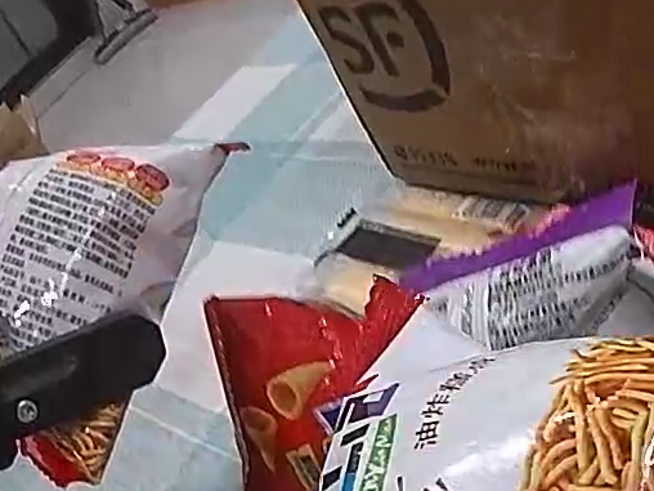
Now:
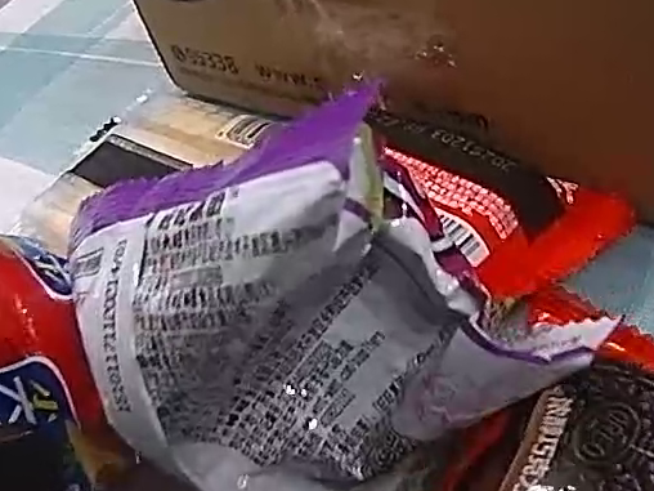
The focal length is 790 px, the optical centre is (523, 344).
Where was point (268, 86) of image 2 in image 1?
[484, 173]
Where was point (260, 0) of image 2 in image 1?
[477, 110]
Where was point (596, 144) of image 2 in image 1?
out of view
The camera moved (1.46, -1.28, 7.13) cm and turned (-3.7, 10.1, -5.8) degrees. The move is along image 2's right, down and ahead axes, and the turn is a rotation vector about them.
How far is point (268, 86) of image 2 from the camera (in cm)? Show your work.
In image 1: (484, 173)
Lens distortion: too large to triangulate
Depth: about 20.5 cm
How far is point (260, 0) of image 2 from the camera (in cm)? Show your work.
In image 1: (477, 110)
Lens distortion: too large to triangulate
Depth: about 17.7 cm
